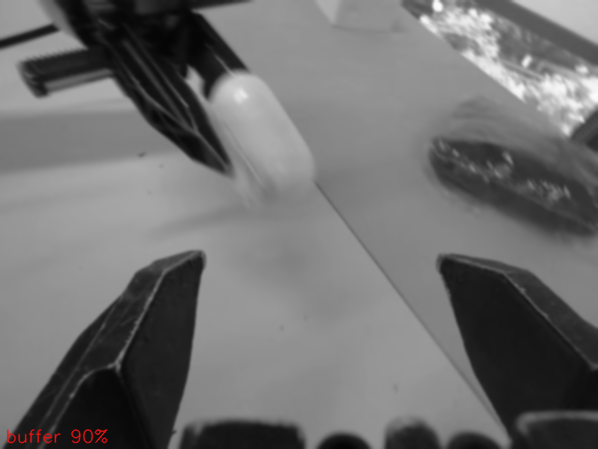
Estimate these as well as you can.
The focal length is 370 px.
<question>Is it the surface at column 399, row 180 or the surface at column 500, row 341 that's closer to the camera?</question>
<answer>the surface at column 500, row 341</answer>
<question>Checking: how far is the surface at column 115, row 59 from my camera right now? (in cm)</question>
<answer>approximately 14.3 centimeters</answer>
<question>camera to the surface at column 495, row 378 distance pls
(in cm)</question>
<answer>approximately 7.7 centimeters</answer>
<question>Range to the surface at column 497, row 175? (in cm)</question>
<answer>approximately 31.0 centimeters</answer>
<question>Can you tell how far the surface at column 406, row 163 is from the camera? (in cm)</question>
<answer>approximately 34.7 centimeters</answer>
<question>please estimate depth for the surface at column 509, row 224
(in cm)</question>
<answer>approximately 32.7 centimeters</answer>
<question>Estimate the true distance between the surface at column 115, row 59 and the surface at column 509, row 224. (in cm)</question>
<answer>approximately 32.5 centimeters</answer>
